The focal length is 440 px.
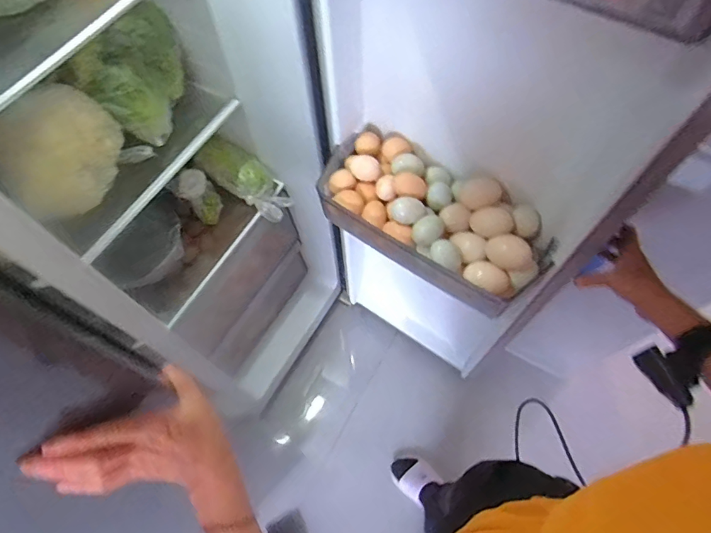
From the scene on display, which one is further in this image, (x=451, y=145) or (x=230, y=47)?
(x=230, y=47)

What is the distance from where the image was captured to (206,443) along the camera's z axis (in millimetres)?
407

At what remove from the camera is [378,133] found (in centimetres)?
74.7

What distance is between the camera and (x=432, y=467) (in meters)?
1.282

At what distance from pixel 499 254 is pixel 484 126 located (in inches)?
6.89

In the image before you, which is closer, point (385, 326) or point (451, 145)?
point (451, 145)

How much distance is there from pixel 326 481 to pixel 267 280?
0.594 metres

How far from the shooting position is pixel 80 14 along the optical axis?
574 millimetres

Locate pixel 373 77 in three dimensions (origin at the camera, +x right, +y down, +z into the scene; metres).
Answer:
(0.027, -0.280, 0.655)

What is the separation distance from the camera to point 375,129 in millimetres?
743

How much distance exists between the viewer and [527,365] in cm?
141.5

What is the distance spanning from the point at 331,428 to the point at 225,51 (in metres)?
1.035

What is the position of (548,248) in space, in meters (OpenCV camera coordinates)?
(0.286, -0.027, 0.658)

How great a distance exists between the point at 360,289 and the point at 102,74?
83.2 cm

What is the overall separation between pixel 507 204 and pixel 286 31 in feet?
1.407

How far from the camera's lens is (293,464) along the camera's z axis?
1249mm

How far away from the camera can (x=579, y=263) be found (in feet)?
2.152

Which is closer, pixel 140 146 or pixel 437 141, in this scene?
pixel 437 141

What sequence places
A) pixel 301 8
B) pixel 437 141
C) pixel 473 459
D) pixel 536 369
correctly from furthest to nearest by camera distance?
pixel 536 369
pixel 473 459
pixel 437 141
pixel 301 8

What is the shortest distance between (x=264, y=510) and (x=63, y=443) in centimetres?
100.7

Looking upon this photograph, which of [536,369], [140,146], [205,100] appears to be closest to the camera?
[140,146]

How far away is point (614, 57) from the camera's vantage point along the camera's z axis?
385mm

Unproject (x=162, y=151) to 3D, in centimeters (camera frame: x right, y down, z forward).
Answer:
(-35.7, -21.3, 81.8)
